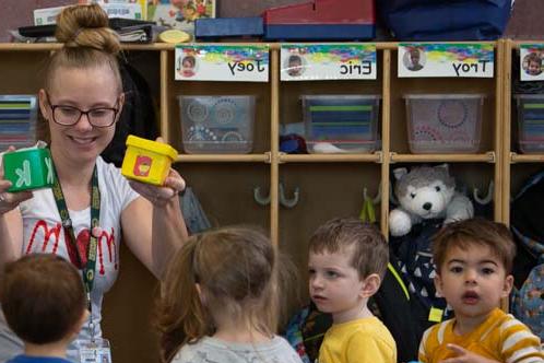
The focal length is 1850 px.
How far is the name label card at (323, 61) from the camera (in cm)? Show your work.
Edge pixels: (279, 62), (377, 61)
Physical span ≈ 33.5 cm
Span in pixels = √((377 − 279)² + (62 − 61)²) = 98 px
Depth = focal length × physical span ÷ span in pixels = 1850 × 33.5 ÷ 98 = 632.4 cm
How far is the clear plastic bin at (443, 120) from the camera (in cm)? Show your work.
Edge pixels: (406, 123), (482, 123)
Physical span ≈ 27.0 cm
Span in pixels = 482 − 406 = 76 px
Depth = focal length × physical span ÷ span in pixels = 1850 × 27.0 ÷ 76 = 657.2 cm
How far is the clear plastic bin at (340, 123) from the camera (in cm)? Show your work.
Edge pixels: (302, 122), (379, 122)
Physical span ≈ 27.3 cm
Span in pixels = 379 − 302 = 77 px
Depth = focal length × physical span ÷ span in pixels = 1850 × 27.3 ÷ 77 = 655.9 cm
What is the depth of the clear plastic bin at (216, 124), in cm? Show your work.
Edge pixels: (180, 124), (254, 124)
Physical span ≈ 26.5 cm
Span in pixels = 254 − 180 = 74 px
Depth = focal length × physical span ÷ span in pixels = 1850 × 26.5 ÷ 74 = 662.5 cm
